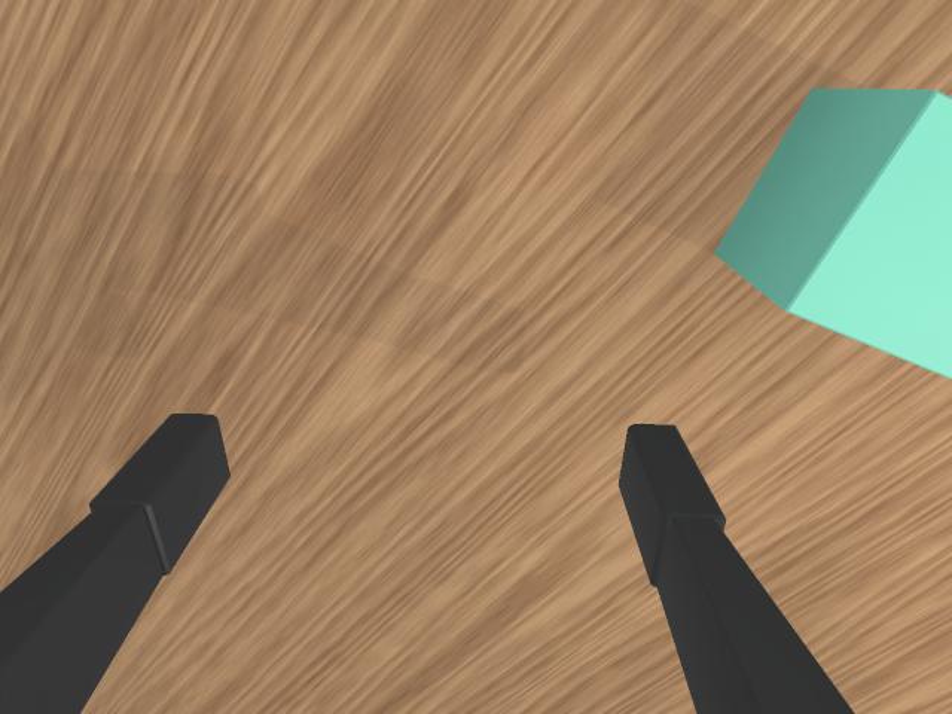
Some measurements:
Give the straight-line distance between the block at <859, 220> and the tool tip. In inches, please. 3.2 inches
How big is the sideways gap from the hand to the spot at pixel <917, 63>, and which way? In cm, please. right 9.3 centimetres
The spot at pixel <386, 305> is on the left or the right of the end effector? left
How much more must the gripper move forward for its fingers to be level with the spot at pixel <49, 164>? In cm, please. 3.8 centimetres
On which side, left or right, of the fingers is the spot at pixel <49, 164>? left
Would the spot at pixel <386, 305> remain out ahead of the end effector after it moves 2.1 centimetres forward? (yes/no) yes
